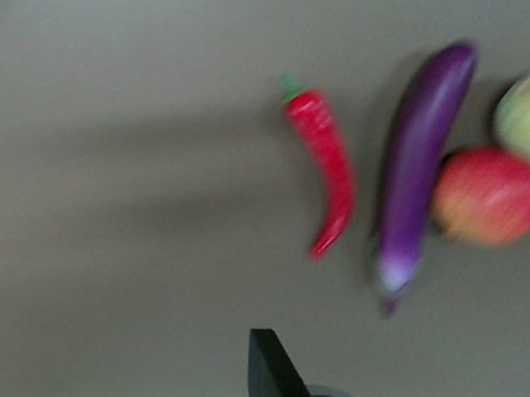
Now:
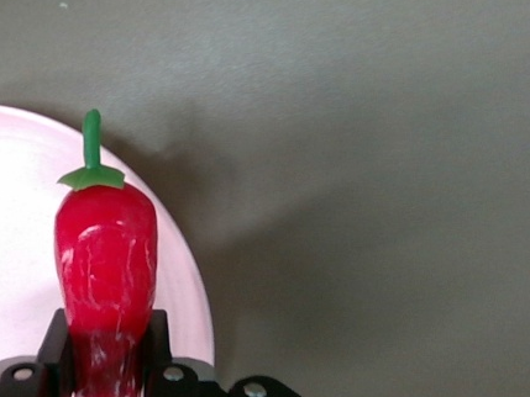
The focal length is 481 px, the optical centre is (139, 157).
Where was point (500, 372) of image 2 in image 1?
[105, 32]
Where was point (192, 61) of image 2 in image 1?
out of view
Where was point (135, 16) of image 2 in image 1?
out of view
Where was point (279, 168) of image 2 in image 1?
out of view
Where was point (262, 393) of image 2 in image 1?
on the gripper
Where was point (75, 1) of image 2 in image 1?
out of view
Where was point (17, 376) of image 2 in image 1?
on the gripper
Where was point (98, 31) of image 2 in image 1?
out of view
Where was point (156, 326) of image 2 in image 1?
on the gripper
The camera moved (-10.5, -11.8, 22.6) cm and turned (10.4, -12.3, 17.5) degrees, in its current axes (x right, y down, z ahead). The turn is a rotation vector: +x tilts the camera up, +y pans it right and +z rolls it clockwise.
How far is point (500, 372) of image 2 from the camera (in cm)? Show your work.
In image 1: (105, 32)
Lens distortion: small
With the camera's turn undone = (105, 32) rotated by (-10.4, 12.3, -17.5) degrees = (185, 121)
Shift in x = 185 - 500 = -315 px
Pixels from centre = 185 - 139 = 46 px
Depth = (focal length · move right - pixels from centre · move ahead) / shift = (481 · (-10.5) - 46 · 22.6) / (-315) = (-5050.5 - 1039.6) / (-315) = -6090.1 / (-315) = 19.3 cm
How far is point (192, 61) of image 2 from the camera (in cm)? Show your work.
In image 1: out of view, so can't triangulate
Depth by eye ≈ 20.2 cm
